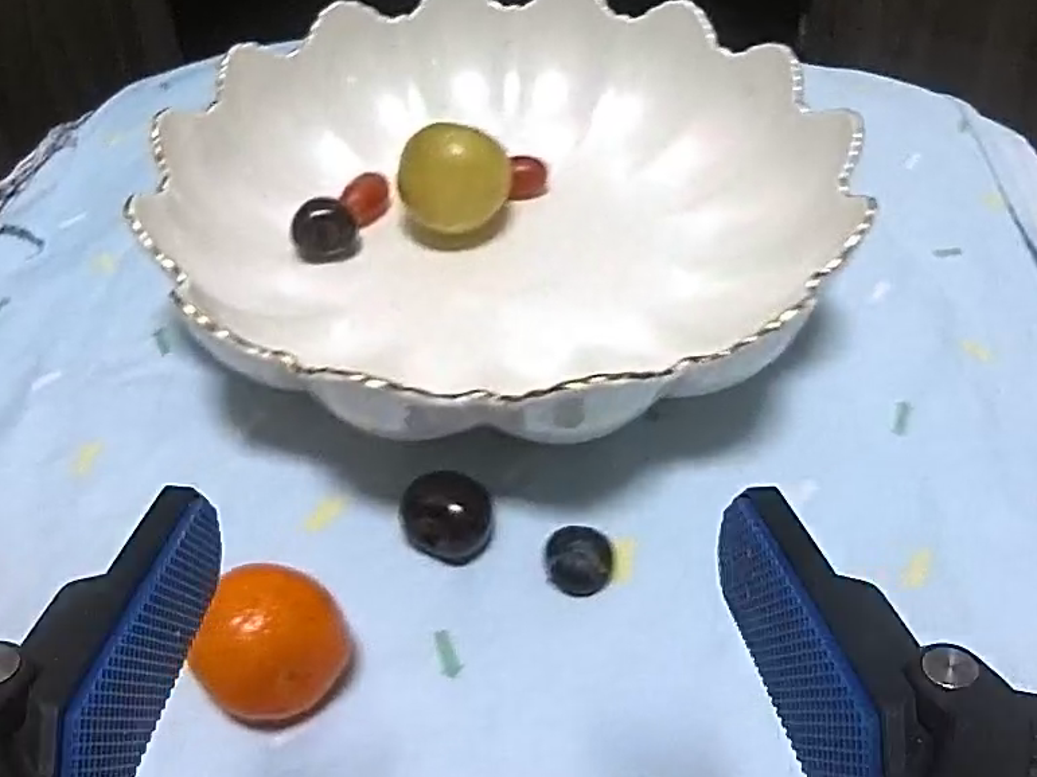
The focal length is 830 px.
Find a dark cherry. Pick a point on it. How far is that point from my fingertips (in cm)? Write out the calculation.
Where the fingertips would meet: pixel (476, 496), depth ~ 12.9 cm
Dark cherry: pixel (445, 510), depth ~ 23.2 cm
Forward = object depth - fingertip depth = 23.2 - 12.9 = 10.3 cm
Right of the fingertips ~ -0.8 cm
Down from the fingertips ~ 3.3 cm
Total distance = sqrt(forward**2 + right**2 + down**2) = sqrt(10.3**2 + (-0.8)**2 + 3.3**2) = 10.8 cm
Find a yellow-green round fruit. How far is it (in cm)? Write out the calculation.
Position in the image: (453, 171)
Opposite edges: (453, 123), (453, 237)
Apparent span = 237 - 123 = 114 px
True span ~ 4.6 cm
Depth = focal length * true span / apparent span = 830 * 4.6 / 114 = 33.5 cm
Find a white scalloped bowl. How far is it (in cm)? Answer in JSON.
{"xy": [693, 219], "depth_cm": 34.7}
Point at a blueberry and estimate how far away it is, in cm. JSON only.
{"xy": [580, 559], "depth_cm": 22.5}
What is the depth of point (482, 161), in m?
0.325
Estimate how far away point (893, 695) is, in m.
0.068
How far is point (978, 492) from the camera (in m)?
0.233
